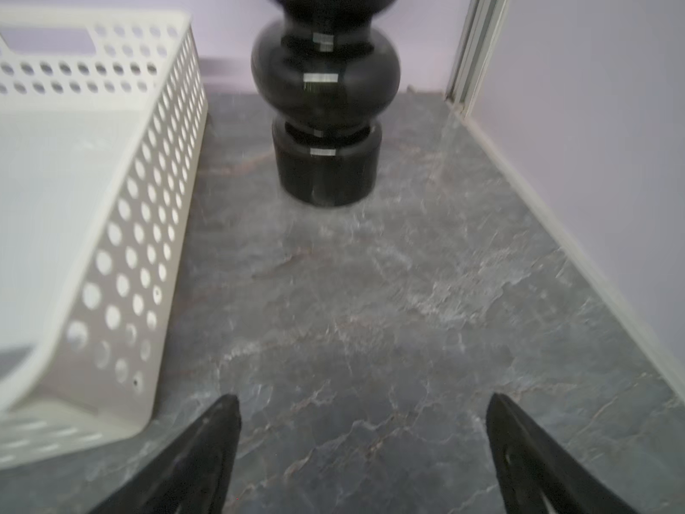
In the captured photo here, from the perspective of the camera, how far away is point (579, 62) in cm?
24.9

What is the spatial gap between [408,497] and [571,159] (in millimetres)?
300

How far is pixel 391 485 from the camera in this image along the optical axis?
0.136m

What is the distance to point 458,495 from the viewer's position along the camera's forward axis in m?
0.134

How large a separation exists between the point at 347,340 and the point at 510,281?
129 mm

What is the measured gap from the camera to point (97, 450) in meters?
0.143

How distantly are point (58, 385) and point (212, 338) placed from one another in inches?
3.35

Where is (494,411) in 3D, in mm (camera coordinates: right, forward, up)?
(49, 90, -46)

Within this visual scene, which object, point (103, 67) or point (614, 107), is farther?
point (103, 67)

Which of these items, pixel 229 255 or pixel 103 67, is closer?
pixel 229 255

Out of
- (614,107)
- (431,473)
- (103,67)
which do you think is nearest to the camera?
(431,473)

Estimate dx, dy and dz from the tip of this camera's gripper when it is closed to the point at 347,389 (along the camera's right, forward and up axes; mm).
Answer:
(-3, 63, -19)

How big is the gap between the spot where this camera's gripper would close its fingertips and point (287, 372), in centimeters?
7.8

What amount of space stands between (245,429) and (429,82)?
450 millimetres

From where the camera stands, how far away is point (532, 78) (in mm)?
296

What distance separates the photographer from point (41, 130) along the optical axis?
27.8 cm

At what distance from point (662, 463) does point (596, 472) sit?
0.039m

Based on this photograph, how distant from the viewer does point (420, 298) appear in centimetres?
19.5

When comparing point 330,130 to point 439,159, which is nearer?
point 330,130

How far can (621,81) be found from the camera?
0.221 meters

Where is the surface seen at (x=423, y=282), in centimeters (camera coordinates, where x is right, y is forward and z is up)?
(5.8, 20.3, -1.7)

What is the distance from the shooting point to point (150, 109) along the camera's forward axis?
159 mm

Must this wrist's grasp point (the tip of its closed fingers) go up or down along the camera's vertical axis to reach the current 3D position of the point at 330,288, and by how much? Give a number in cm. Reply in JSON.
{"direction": "up", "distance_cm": 2.9}

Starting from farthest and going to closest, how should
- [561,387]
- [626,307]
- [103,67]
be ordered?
[103,67] → [626,307] → [561,387]

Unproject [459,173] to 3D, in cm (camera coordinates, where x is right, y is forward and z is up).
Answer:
(11.9, 28.3, 7.9)

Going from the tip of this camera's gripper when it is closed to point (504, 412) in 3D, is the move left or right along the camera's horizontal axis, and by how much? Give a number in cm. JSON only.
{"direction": "right", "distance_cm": 4.2}

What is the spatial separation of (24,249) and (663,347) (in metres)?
0.430
